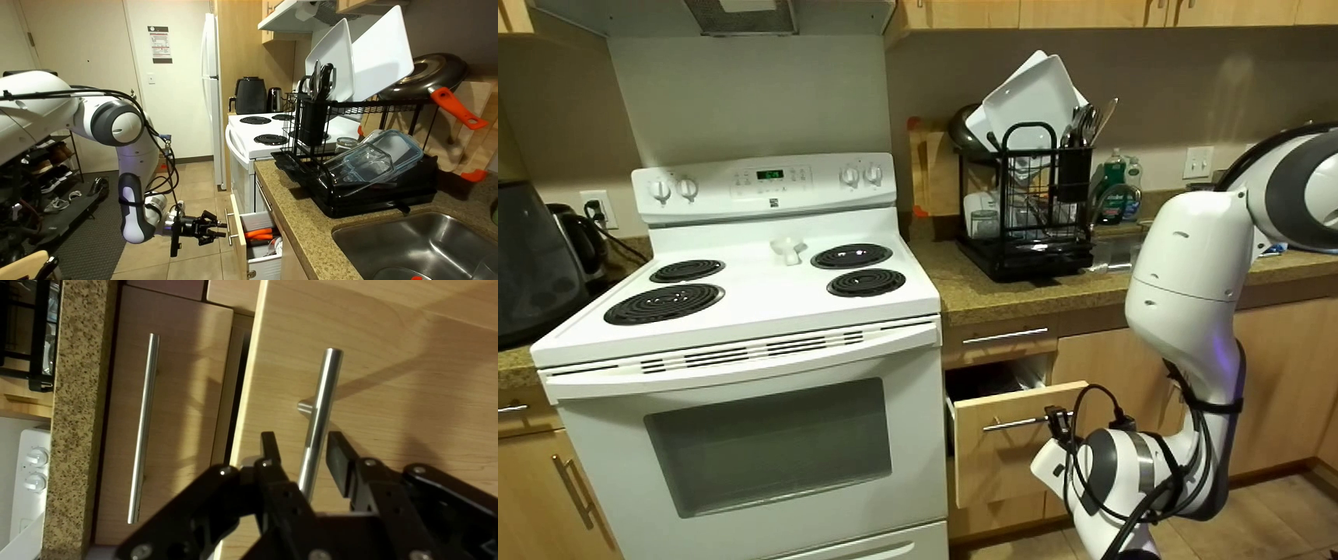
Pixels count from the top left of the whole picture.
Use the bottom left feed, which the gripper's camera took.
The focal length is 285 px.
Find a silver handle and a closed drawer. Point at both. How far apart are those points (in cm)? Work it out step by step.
Silver handle: at (320, 413), depth ≈ 18.4 cm
Closed drawer: at (186, 396), depth ≈ 33.6 cm
Difference across the image ≈ 12.2 cm
Depth difference = 33.6 - 18.4 = 15.2 cm
Distance = √(difference across the image² + depth difference²) = √(12.2² + 15.2²) = 19.5 cm
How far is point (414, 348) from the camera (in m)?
0.208
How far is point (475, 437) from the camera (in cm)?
22.8
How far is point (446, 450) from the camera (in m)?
0.227
